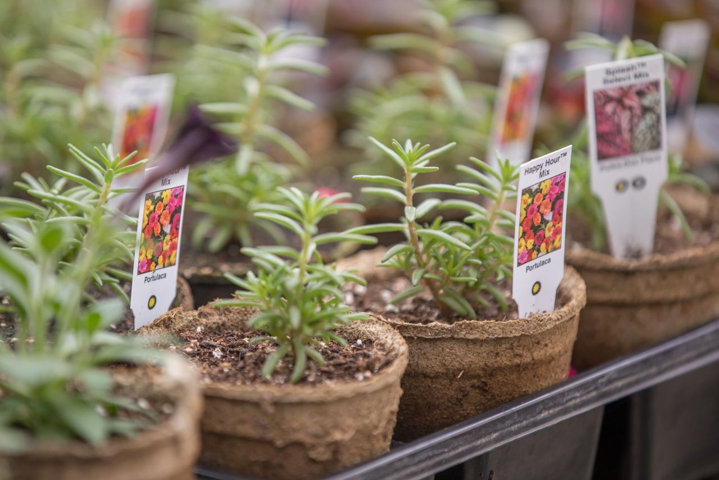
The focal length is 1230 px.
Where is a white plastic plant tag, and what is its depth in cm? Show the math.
Position in the image: (628, 148)
Endpoints: (626, 59), (632, 257)
Size in the image = √((632 - 626)² + (257 - 59)²) = 198 px
Actual size ≈ 10.2 cm
Depth = focal length × actual size / size in the image = 1230 × 10.2 / 198 = 63.4 cm
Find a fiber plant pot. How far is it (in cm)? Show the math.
Position in the image: (477, 356)
Endpoints: (406, 371), (574, 336)
Size in the image = √((574 - 406)² + (371 - 336)²) = 172 px
Actual size ≈ 7.7 cm
Depth = focal length × actual size / size in the image = 1230 × 7.7 / 172 = 55.1 cm
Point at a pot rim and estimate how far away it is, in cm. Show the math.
Position in the image: (305, 389)
Endpoints: (148, 329), (406, 366)
Size in the image = √((406 - 148)² + (366 - 329)²) = 261 px
Actual size ≈ 10.3 cm
Depth = focal length × actual size / size in the image = 1230 × 10.3 / 261 = 48.5 cm
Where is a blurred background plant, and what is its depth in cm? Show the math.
Position in the image: (245, 118)
Endpoints: (239, 241), (249, 22)
Size in the image = √((249 - 239)² + (241 - 22)²) = 219 px
Actual size ≈ 12.7 cm
Depth = focal length × actual size / size in the image = 1230 × 12.7 / 219 = 71.3 cm
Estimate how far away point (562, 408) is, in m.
0.562
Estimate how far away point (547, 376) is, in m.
0.566
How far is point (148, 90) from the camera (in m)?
0.700
